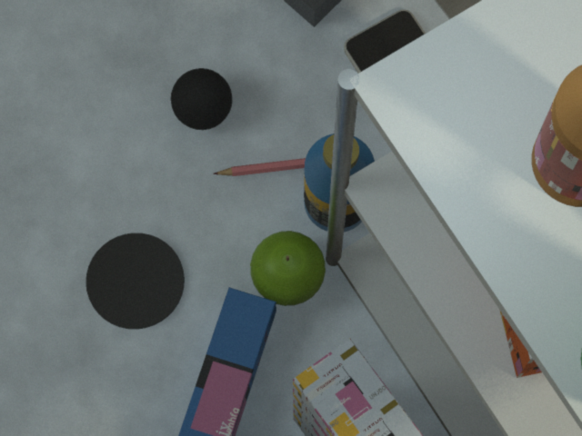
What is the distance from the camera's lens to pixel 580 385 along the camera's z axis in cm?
97.6

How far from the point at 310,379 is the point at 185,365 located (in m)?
0.24

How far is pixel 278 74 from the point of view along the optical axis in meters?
1.52

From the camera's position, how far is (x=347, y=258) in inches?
57.55

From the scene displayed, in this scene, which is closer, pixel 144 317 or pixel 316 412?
pixel 316 412

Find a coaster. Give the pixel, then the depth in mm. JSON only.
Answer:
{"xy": [135, 281], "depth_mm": 1466}

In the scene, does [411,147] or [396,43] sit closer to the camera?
[411,147]

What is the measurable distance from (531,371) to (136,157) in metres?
0.48

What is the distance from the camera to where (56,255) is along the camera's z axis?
4.846ft

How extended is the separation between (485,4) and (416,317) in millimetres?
462

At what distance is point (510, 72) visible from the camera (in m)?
1.03

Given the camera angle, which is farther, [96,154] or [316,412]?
[96,154]

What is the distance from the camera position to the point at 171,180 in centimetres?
149.6

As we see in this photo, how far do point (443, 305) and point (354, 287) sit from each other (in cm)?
24.4

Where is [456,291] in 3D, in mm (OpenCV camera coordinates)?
(125, 55, 1223)

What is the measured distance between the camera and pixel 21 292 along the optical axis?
1.47m

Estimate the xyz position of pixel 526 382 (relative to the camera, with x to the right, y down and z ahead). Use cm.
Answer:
(17.5, 12.3, 120.4)

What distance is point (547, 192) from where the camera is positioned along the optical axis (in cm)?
100.6
